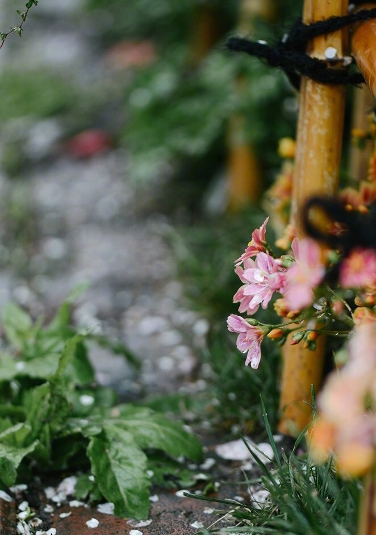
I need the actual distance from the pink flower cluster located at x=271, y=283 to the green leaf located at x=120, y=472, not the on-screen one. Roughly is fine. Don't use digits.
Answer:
thirteen centimetres
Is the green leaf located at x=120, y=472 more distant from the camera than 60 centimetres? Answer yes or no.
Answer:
no
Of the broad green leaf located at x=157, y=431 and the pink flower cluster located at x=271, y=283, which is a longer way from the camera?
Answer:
the broad green leaf
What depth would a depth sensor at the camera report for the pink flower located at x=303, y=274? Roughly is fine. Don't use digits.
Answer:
thirty-two centimetres
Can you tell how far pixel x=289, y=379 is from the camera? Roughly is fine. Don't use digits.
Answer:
forty-five centimetres
